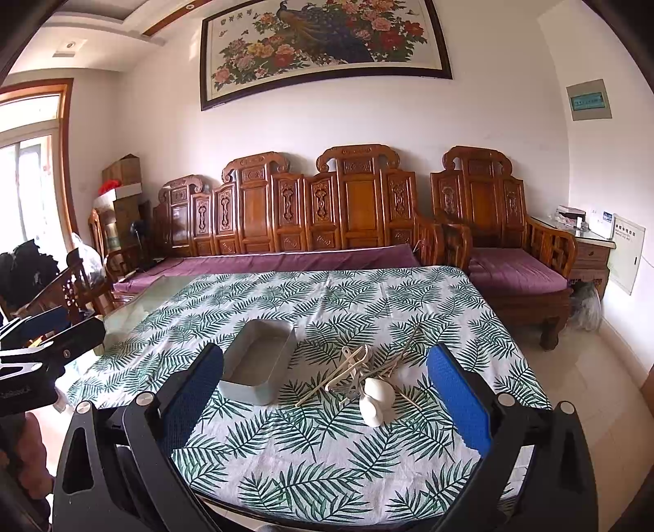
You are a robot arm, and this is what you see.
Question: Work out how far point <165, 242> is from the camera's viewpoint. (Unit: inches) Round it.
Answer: It's 72 in away.

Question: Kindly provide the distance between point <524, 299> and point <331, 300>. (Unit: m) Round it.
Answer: Estimated: 0.89 m.

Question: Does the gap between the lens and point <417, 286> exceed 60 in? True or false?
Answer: false

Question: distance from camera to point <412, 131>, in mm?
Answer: 1331 mm.

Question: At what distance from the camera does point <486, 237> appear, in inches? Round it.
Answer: That's 53 in.

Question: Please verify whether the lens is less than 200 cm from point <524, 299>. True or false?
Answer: true

